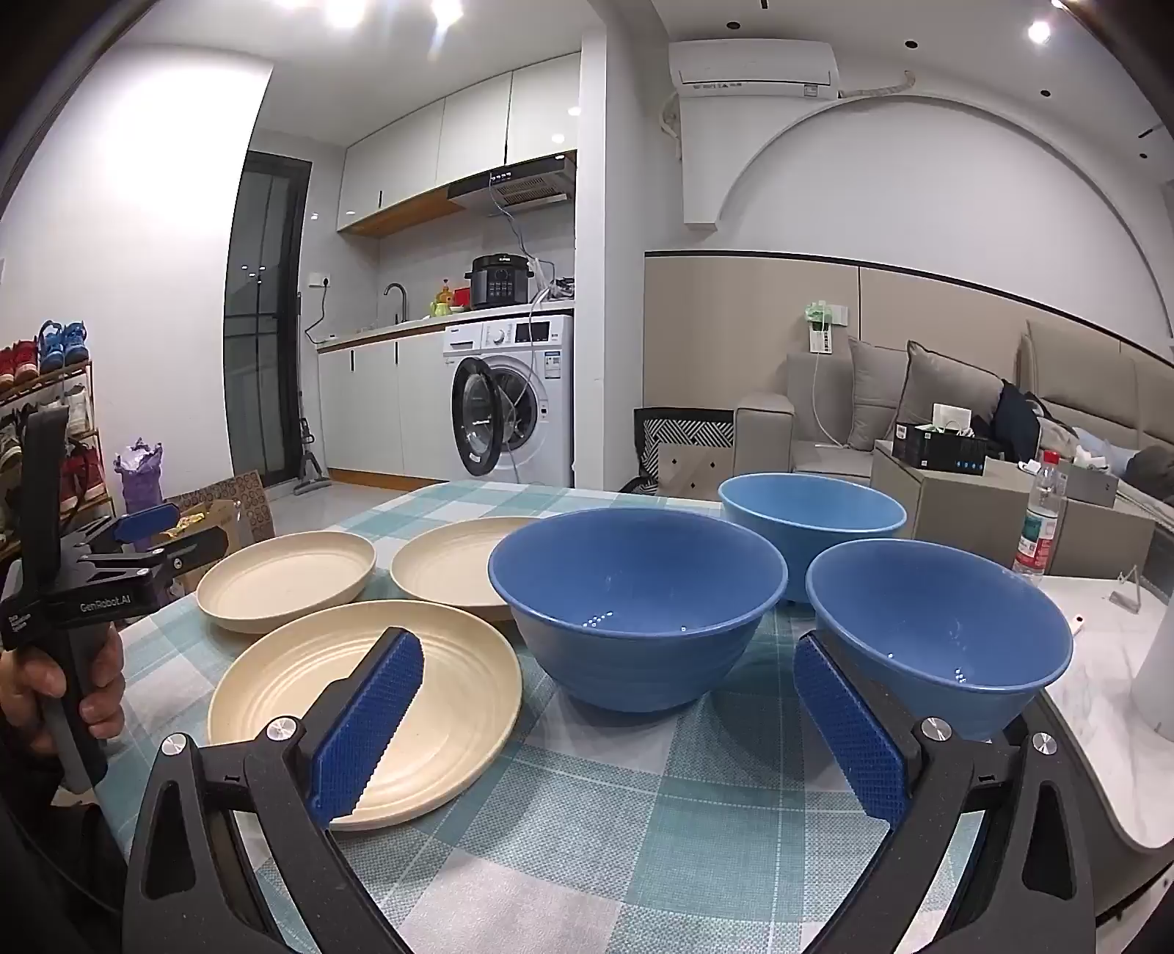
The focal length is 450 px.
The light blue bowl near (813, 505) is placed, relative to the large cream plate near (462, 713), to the right in this shot.
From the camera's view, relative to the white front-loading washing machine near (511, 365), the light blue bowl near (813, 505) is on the right.
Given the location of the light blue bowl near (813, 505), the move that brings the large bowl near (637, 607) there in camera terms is 187 millimetres right, 73 millimetres up and 113 millimetres forward.
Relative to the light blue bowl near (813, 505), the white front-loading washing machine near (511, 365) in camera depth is farther.
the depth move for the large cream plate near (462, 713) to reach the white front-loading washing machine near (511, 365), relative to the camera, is farther
